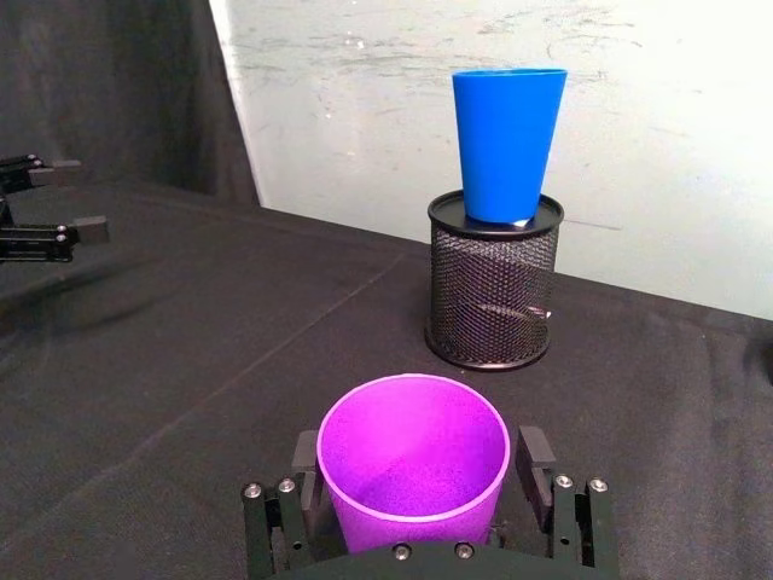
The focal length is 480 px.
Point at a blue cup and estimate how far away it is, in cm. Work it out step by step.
Location: (505, 108)
Edges: (459, 146), (550, 146)
Size in pixels = 550 - 459 = 91 px
Real size ≈ 5.1 cm
Distance = focal length * real size / size in pixels = 480 * 5.1 / 91 = 26.9 cm
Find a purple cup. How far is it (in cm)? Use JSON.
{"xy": [414, 447], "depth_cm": 17.0}
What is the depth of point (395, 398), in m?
0.163
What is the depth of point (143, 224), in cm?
60.4
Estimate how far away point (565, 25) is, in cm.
58.4
